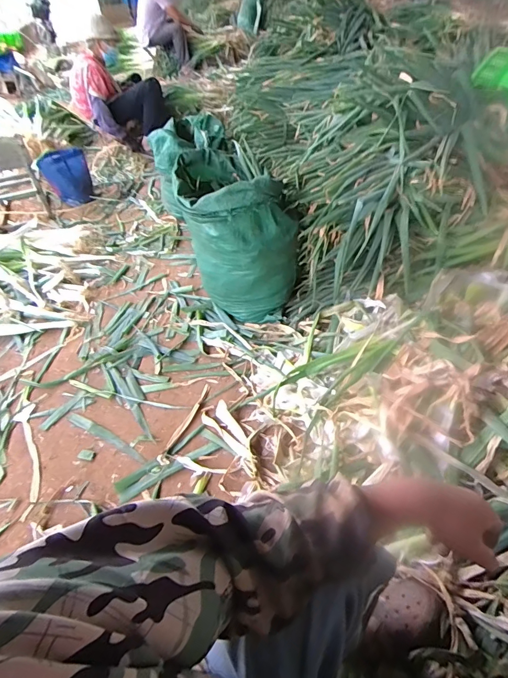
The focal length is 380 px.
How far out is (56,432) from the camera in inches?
50.11

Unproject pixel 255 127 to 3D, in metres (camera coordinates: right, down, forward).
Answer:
(0.008, -0.931, 1.692)

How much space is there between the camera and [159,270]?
187.2 cm

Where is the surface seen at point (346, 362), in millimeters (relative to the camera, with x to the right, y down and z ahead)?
(292, 73, 1208)

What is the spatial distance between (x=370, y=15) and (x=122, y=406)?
6.625ft

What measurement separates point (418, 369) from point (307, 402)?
13.84 inches

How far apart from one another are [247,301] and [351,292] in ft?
1.230

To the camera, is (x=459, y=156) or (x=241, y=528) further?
(x=459, y=156)

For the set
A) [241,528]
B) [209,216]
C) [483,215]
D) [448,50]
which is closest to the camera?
[241,528]

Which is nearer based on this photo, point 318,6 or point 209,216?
point 209,216

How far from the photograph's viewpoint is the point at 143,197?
2344 millimetres

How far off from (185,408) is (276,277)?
55.0 cm

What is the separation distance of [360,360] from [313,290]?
0.378m

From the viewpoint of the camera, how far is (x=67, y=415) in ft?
4.306

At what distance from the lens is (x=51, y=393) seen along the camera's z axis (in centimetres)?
139.0

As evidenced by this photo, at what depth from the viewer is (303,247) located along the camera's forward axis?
130.9 centimetres

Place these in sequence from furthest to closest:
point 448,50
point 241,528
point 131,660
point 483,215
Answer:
point 448,50
point 483,215
point 241,528
point 131,660

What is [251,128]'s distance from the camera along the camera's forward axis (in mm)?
1725

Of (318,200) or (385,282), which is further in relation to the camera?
(385,282)

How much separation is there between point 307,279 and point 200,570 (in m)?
1.223

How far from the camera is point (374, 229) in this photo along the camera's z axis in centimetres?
121.4

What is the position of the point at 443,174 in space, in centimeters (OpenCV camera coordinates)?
(59.7, -51.6, 120.8)

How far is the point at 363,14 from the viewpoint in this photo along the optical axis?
5.709 ft
